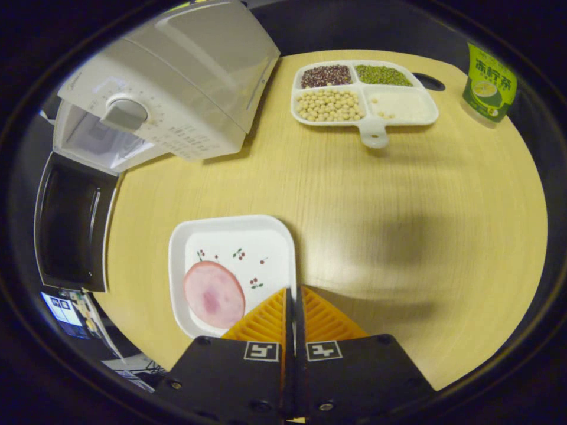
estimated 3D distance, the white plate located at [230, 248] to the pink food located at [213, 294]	5.8 cm
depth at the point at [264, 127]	21.2 cm
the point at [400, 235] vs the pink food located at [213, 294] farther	the pink food located at [213, 294]
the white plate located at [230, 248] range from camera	17.6 cm
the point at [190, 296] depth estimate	17.1 cm
